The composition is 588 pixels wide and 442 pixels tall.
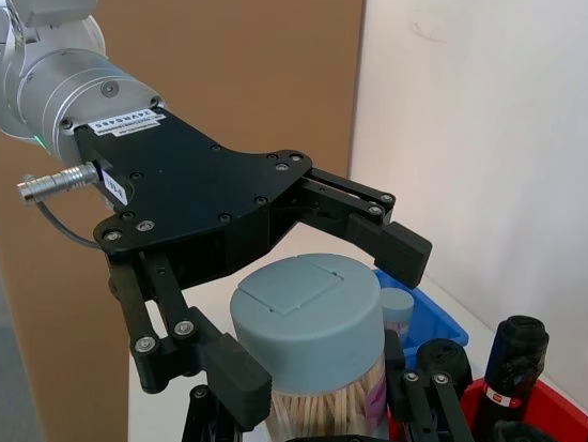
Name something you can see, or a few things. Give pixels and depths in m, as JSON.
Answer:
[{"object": "cap", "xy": [308, 302], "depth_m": 0.127}]

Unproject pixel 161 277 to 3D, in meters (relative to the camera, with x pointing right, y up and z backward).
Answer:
(-0.039, -0.017, -0.126)

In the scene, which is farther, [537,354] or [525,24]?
[525,24]

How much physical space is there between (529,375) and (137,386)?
406 millimetres

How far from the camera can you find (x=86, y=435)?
0.98 meters

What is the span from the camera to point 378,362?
13.0 centimetres

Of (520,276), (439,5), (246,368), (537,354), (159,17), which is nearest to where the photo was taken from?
(246,368)

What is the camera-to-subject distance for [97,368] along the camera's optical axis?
0.92 m

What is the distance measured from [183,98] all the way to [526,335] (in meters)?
0.68

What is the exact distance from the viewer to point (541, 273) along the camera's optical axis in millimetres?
519

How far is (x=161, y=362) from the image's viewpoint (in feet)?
0.36

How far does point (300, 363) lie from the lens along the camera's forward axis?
118 mm

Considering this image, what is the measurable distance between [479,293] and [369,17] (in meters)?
0.57

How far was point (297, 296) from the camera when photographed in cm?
12.9

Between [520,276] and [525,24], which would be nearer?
[525,24]

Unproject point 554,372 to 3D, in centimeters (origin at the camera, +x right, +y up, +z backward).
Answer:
(32.7, -19.1, -51.5)

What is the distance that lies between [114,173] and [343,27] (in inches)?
30.48

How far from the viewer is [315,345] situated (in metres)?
0.12
